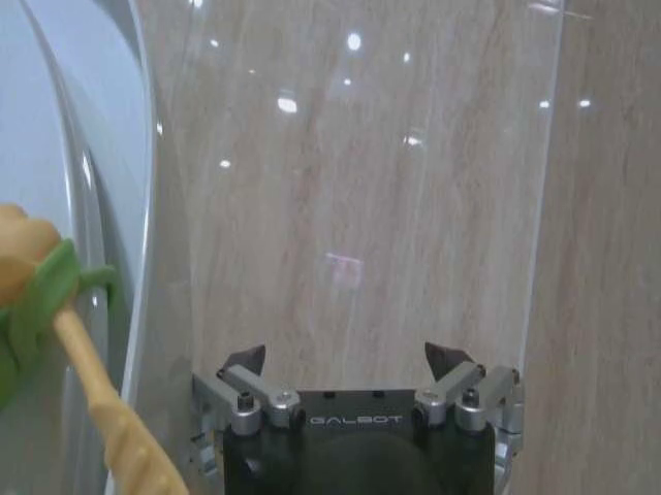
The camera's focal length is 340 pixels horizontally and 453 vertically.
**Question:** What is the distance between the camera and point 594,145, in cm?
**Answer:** 38.9 cm.

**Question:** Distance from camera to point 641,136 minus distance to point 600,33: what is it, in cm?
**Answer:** -8.8 cm.

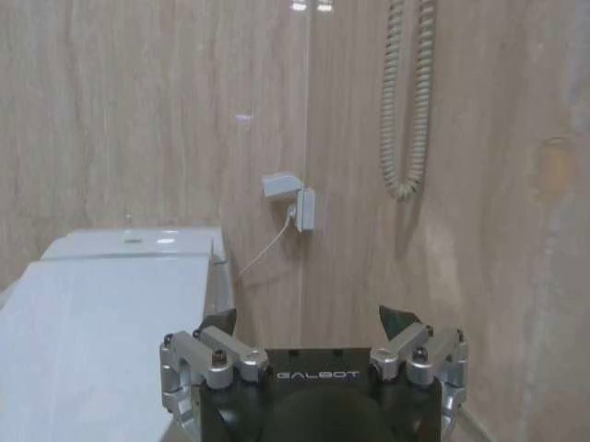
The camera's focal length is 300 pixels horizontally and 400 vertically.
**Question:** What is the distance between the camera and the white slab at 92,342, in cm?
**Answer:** 50.4 cm.

